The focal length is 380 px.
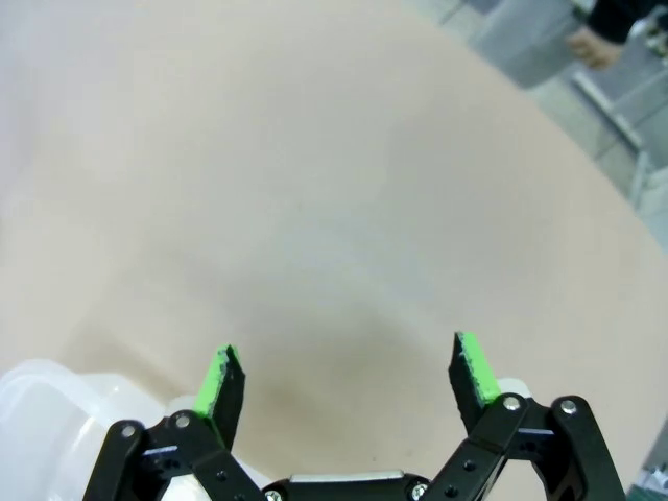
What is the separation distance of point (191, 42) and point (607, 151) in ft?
5.711

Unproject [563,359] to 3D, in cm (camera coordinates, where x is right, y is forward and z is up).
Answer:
(19.6, 27.6, -8.7)

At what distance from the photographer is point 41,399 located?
8.44 inches

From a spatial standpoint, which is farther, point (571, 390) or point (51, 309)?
point (571, 390)

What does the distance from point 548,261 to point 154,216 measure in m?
0.308

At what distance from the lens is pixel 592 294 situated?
0.941ft

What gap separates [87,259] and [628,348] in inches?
18.99

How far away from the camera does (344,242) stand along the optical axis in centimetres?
26.0

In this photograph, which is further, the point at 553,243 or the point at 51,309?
the point at 553,243

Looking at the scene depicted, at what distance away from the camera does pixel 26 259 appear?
0.224m

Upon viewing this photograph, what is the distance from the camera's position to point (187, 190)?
248 mm

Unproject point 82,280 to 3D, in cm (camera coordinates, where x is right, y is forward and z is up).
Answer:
(-18.1, 23.1, -1.6)

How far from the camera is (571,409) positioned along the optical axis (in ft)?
0.275

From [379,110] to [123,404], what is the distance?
0.945 ft

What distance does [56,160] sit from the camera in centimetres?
23.6

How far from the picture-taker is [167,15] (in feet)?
0.854

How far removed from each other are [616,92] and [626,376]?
1.550m

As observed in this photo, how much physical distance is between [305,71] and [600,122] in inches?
66.48

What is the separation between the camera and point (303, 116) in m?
0.266

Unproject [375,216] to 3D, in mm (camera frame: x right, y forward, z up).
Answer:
(29, 265, 29)

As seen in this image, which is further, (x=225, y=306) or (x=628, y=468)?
(x=628, y=468)
